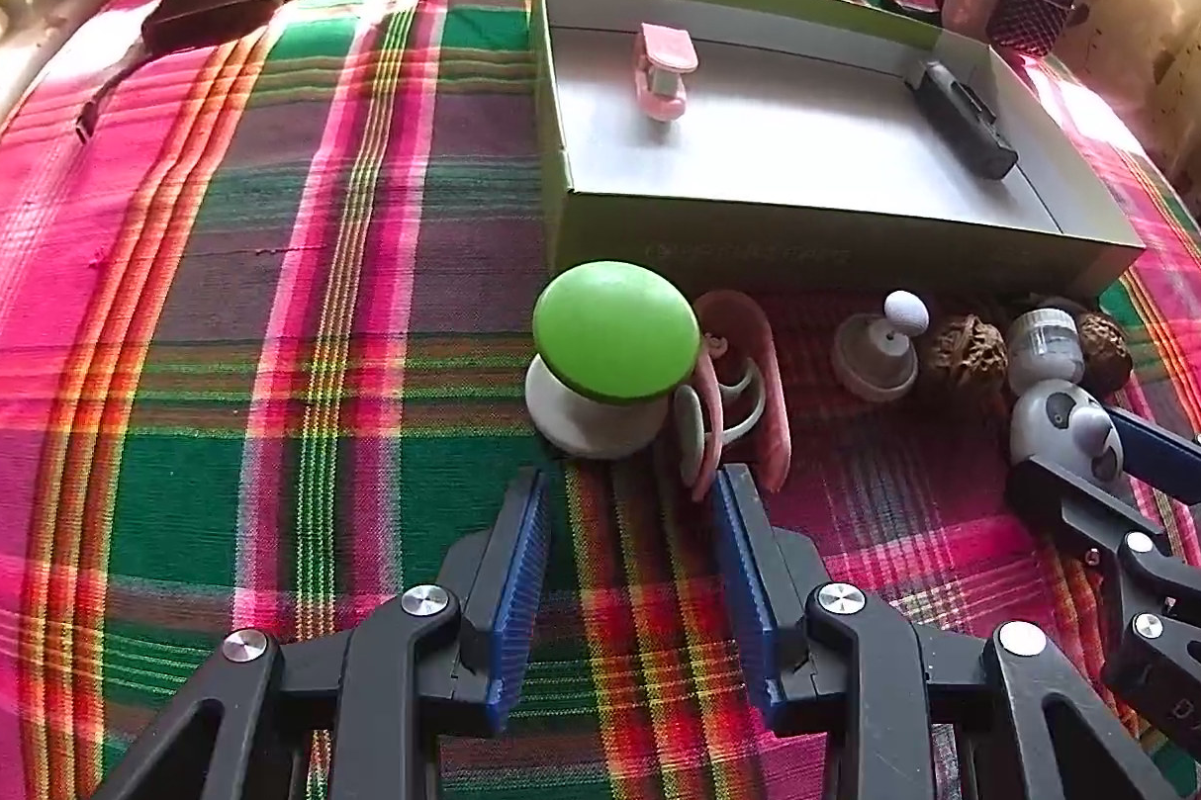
Question: Suppose a leash fixed at the camera lets a toy go as far as the green round lid at most. Could the toy get to the pink clip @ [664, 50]?
A: no
B: yes
Answer: A

Question: If the arm drove the camera straight at either of the pink clip or the green round lid at the same speed, which would leave less time to stop before impact?
A: the pink clip
B: the green round lid
Answer: B

